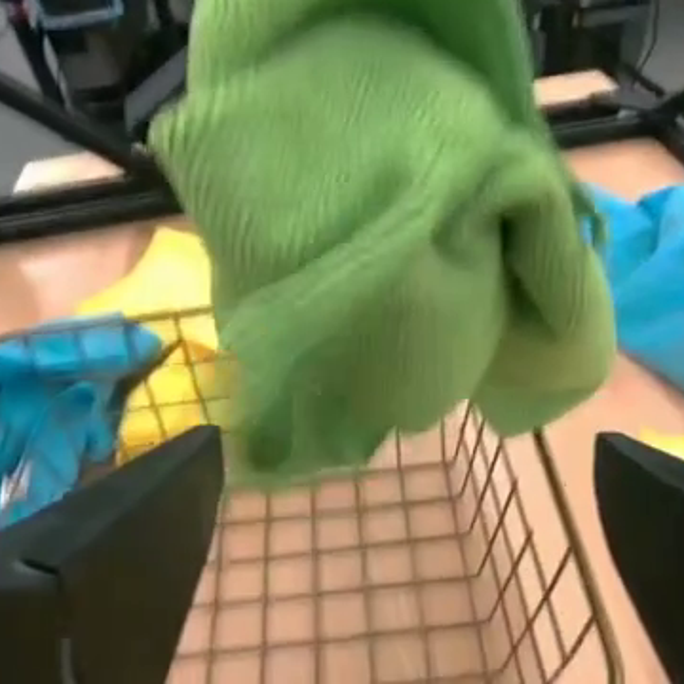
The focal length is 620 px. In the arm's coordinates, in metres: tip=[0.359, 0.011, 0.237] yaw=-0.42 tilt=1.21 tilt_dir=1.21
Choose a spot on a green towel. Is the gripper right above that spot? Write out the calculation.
Green towel: pixel (365, 200)
Where the gripper would land: below the image
Error right in the image ≈ -0.005 m
Error up in the image ≈ 0.033 m
Image right, in the arm's axes = (cos(yaw), sin(yaw)) = (cos(-0.42), sin(-0.42)) = (0.913, -0.408)
Image up, in the arm's axes = (-sin(yaw), cos(yaw)) = (0.408, 0.913)
Move = error right × image right + error up × image up = -0.005 × (0.913, -0.408) + 0.033 × (0.408, 0.913) = (0.009, 0.032) m
Goal = tip + move = (0.359, 0.011) + (0.009, 0.032) = (0.368, 0.043) m
Distance to move = √(0.009² + 0.032²) = 0.033 m
Lined up (within 0.02 m)? 0.033 ≥ 0.02, so no
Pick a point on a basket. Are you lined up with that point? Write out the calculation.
Basket: pixel (399, 572)
Where the gripper would land: below the image
Error right in the image ≈ -0.022 m
Error up in the image ≈ 0.103 m
Image right, in the arm's axes = (cos(yaw), sin(yaw)) = (cos(-0.42), sin(-0.42)) = (0.913, -0.408)
Image up, in the arm's axes = (-sin(yaw), cos(yaw)) = (0.408, 0.913)
Move = error right × image right + error up × image up = -0.022 × (0.913, -0.408) + 0.103 × (0.408, 0.913) = (0.022, 0.103) m
Goal = tip + move = (0.359, 0.011) + (0.022, 0.103) = (0.381, 0.114) m
Distance to move = √(0.022² + 0.103²) = 0.105 m
Lined up (within 0.02 m)? 0.105 ≥ 0.02, so no
